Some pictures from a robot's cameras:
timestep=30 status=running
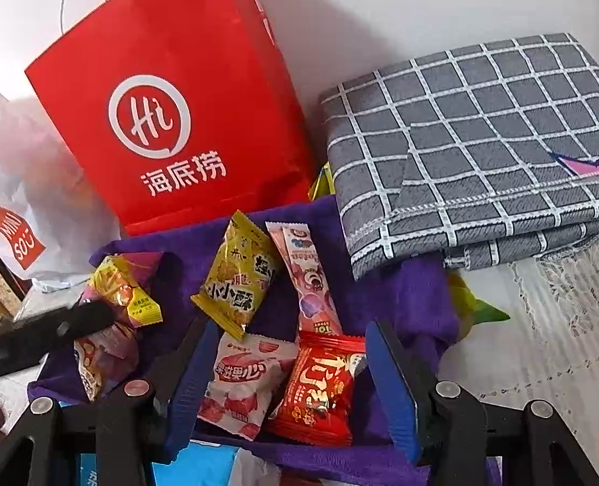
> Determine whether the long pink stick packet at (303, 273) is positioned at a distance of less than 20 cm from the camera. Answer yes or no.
No
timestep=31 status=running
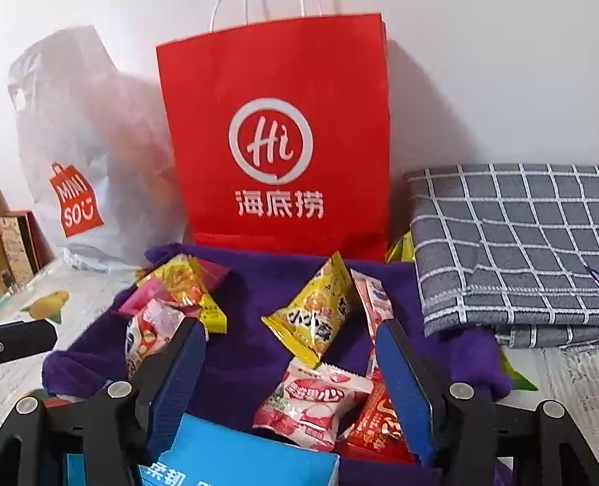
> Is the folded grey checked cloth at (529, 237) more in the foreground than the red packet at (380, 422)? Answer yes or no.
No
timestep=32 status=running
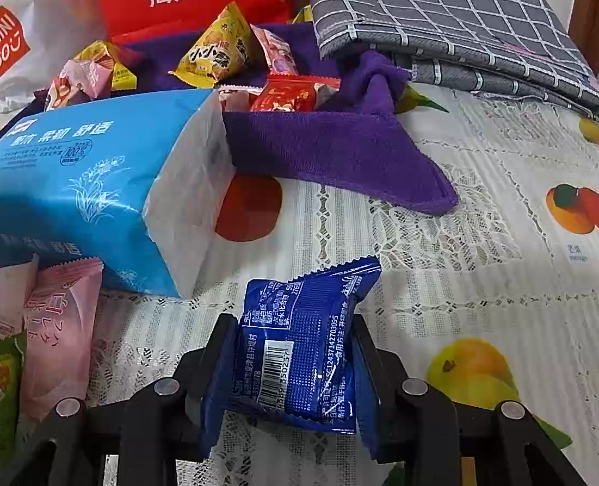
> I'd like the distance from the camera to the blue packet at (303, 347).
Estimated at 10.1 cm.
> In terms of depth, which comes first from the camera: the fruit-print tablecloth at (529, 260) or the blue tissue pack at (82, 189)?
Going with the blue tissue pack.
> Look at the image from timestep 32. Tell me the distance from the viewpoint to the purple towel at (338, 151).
I'd say 16.7 cm.
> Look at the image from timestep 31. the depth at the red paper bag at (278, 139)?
That's 30.1 cm.
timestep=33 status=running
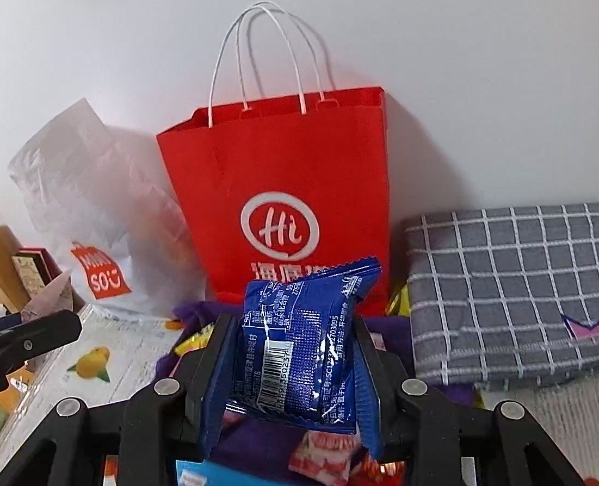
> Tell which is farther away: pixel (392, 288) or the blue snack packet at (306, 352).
Pixel (392, 288) is the more distant one.
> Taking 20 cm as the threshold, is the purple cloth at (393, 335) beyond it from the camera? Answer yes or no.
Yes
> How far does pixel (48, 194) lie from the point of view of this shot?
I'd say 30.4 cm.
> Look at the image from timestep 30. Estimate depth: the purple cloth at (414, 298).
Approximately 18.8 cm.
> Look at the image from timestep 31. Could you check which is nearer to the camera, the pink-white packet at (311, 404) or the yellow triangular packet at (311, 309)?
The pink-white packet is closer.
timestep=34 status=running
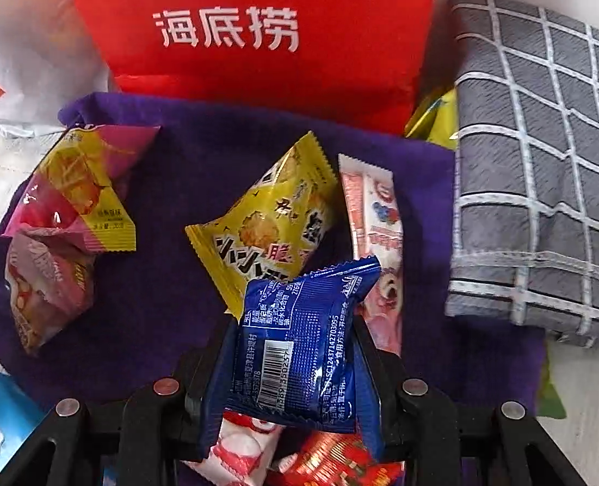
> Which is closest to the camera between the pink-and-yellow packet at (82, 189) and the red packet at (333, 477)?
The red packet is closer.
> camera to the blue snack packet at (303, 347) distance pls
Around 10.3 cm.
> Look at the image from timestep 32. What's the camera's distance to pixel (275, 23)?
Approximately 29.5 cm.
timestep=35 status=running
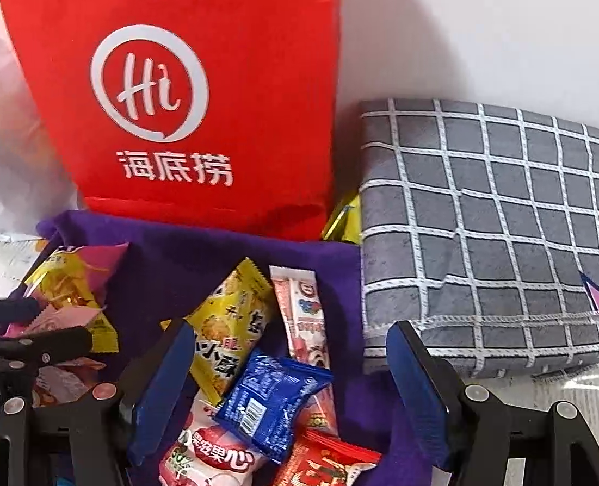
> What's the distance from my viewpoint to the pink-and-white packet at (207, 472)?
15.1 cm, roughly.
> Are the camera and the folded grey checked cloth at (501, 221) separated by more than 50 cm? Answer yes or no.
No
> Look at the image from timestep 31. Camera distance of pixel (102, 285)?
Estimated at 38.0 cm.
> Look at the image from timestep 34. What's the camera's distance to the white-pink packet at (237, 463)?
Depth: 11.7 cm.
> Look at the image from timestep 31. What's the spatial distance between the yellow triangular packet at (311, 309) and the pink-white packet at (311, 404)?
Best guess: 8.0 cm.
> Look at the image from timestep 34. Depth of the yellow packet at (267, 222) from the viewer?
About 14.0 cm from the camera.
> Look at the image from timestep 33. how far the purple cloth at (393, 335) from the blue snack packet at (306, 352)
approx 29.3 cm
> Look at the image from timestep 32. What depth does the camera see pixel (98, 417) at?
6.5 cm.
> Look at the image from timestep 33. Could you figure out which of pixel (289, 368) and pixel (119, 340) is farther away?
That's pixel (119, 340).
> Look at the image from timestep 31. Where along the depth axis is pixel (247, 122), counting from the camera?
Maybe 29.9 cm.
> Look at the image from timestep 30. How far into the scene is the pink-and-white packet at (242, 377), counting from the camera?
19.9 cm or so.
